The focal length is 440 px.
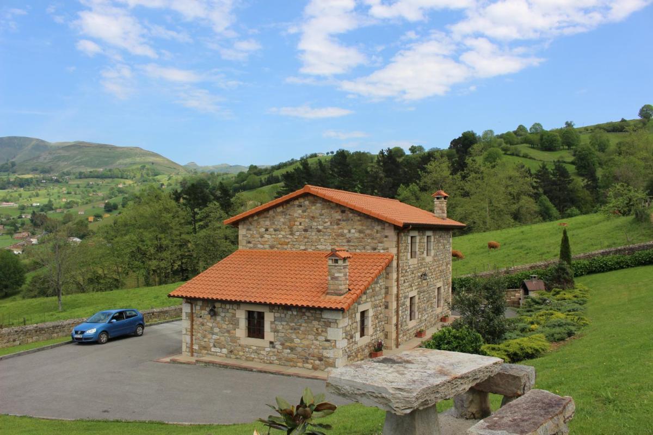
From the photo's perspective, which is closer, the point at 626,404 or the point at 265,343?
the point at 626,404

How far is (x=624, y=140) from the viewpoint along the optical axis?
6731cm

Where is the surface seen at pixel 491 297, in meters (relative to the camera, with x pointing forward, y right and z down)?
(16.73, 6.33, 3.07)

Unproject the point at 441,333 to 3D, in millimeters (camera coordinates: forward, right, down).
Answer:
(13500, 3570, 3587)

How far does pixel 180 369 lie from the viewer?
1565 centimetres

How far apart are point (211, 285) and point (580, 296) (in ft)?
65.9

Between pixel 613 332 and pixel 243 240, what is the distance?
48.2 feet

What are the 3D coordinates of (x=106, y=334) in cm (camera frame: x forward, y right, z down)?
(2014, -1019, 543)

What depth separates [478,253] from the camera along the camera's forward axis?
3906 centimetres

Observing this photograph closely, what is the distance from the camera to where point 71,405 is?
39.4ft

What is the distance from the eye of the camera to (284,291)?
1587cm

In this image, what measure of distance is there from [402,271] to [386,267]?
4.03 ft

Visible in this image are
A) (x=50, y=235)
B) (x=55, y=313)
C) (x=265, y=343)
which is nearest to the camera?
(x=265, y=343)

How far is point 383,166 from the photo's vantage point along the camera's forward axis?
230 ft

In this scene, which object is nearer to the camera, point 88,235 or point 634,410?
point 634,410

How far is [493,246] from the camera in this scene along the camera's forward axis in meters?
39.3

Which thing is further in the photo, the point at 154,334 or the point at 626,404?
the point at 154,334

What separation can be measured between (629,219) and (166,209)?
4660cm

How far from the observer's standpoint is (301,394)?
12.7 m

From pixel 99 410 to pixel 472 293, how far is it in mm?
13164

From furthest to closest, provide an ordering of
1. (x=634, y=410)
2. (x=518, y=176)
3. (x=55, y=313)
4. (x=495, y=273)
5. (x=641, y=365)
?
(x=518, y=176), (x=55, y=313), (x=495, y=273), (x=641, y=365), (x=634, y=410)

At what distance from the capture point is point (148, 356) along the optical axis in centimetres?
1758

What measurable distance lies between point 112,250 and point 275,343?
39.5 meters
